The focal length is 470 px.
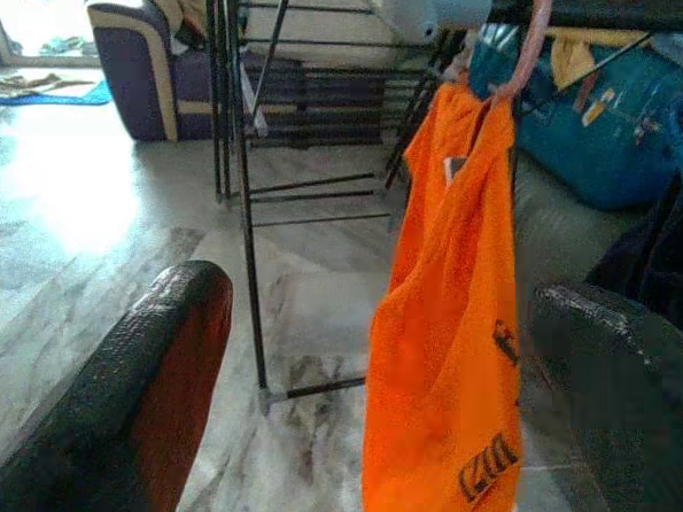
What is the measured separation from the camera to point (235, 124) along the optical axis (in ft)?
2.506

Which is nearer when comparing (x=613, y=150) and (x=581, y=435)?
(x=581, y=435)

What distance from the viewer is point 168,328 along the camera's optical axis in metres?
0.072

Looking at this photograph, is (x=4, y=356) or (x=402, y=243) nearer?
(x=402, y=243)

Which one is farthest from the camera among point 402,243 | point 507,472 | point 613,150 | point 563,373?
point 613,150

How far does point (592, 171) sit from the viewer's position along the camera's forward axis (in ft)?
2.777

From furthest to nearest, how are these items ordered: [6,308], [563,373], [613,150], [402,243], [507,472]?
1. [6,308]
2. [613,150]
3. [402,243]
4. [507,472]
5. [563,373]

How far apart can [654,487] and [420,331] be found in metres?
0.316

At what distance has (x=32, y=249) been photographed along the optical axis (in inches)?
49.18

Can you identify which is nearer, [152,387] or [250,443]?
[152,387]

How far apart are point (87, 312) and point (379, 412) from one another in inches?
35.77

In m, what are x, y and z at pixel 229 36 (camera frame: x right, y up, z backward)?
(-0.174, 0.342, -0.738)

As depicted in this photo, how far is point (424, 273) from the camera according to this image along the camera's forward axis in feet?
1.157

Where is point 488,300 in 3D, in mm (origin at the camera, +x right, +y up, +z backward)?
(91, -27, -285)

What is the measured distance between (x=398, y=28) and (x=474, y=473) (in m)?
0.271

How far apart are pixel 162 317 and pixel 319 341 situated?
1.020m

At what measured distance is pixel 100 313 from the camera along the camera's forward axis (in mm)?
1091

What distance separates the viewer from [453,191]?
0.305 metres

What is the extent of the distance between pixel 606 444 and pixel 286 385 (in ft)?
3.114

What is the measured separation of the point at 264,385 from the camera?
892 mm

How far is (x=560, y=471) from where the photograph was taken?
0.876 m

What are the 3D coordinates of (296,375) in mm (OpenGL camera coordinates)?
(-94, -256, -998)

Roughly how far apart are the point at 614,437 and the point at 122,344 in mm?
75
